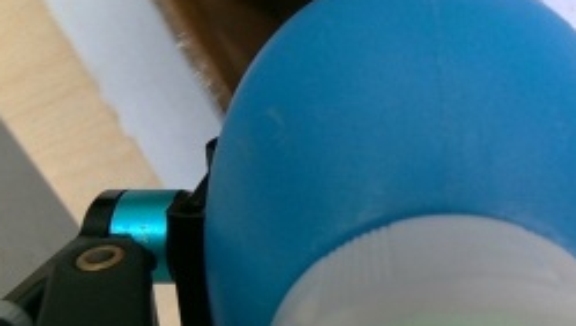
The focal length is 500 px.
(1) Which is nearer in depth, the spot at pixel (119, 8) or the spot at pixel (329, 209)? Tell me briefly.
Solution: the spot at pixel (329, 209)
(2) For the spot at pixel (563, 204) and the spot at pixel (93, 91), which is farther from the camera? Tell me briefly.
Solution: It would be the spot at pixel (93, 91).
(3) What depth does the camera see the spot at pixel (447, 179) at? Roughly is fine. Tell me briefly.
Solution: 7cm or so.
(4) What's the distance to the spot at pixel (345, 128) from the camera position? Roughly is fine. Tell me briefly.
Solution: Approximately 8cm.
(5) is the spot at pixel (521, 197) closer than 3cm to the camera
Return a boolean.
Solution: false
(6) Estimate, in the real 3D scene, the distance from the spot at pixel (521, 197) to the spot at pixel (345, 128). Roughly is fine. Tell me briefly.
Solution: Roughly 3cm.
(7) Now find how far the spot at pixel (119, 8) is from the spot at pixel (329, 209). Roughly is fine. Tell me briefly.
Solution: Roughly 27cm.
